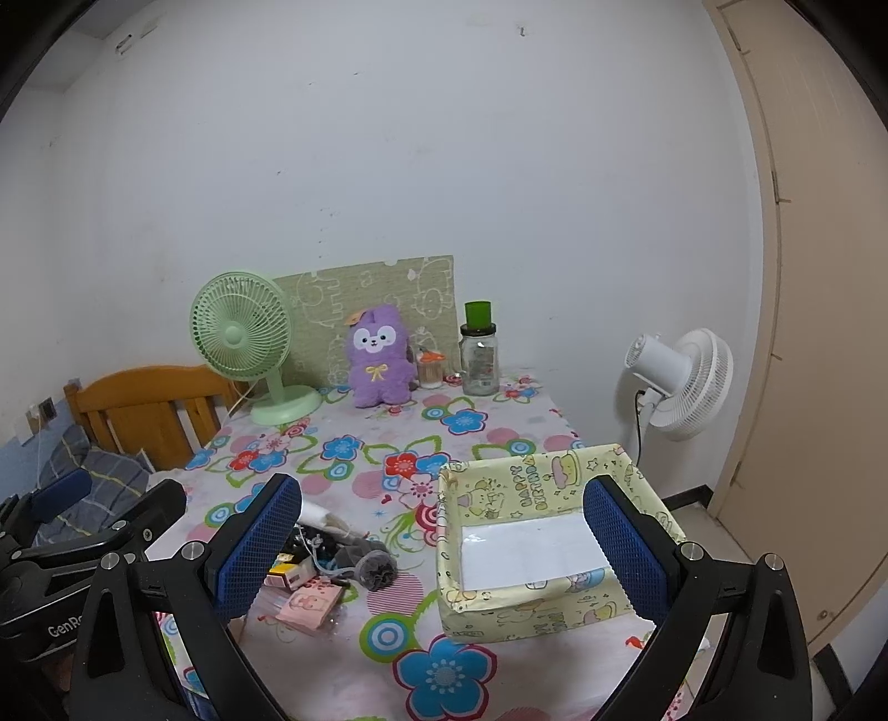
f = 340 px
The distance between the lens and the wooden headboard at 149,399 is 76.1 cm.
Of the green lid at 479,309 and the yellow paper box at 541,484, the one farther from the camera is the green lid.
To fit around the purple plush toy at 381,374, the fingers should spread 11.9 cm.
In the real scene, the white floor fan at 689,376 and the purple plush toy at 381,374 are separated by 69.5 cm, point to point.
The purple plush toy at 381,374 and the green desk fan at 242,329 differ in depth, and the closer of them is the green desk fan.
